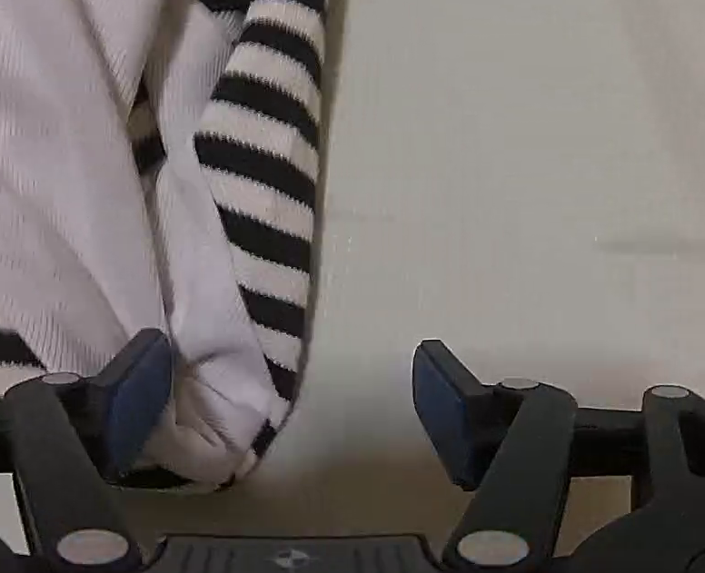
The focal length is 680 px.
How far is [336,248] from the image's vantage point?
7.15 inches

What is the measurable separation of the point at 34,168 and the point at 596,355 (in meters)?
0.155

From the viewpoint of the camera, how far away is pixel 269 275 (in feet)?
0.522

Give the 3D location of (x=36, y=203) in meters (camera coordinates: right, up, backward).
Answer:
(-0.074, 0.018, -0.146)

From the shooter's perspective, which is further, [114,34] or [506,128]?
[506,128]

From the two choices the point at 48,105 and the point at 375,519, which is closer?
the point at 48,105

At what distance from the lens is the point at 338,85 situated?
0.187 meters

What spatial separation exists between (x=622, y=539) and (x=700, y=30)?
0.651ft

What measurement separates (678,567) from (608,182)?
15.1 cm

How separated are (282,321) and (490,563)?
0.107 metres

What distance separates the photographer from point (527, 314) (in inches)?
7.18

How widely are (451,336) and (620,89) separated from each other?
93mm

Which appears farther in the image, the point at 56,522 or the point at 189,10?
the point at 189,10

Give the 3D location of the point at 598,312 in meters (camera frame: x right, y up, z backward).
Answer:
(0.069, -0.009, -0.184)

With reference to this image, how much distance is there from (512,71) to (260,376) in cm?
11.5

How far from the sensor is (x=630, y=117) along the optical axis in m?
0.192

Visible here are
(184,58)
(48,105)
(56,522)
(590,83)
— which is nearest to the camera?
(56,522)

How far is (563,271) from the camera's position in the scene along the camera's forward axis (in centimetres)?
18.5

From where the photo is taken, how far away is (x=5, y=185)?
0.473ft

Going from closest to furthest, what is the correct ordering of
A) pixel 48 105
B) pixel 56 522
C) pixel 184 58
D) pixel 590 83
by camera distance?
pixel 56 522 → pixel 48 105 → pixel 184 58 → pixel 590 83

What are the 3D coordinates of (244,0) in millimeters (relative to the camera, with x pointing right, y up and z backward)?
(-29, 78, -172)

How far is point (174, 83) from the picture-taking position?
0.165m

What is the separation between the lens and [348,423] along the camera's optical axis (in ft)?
0.575
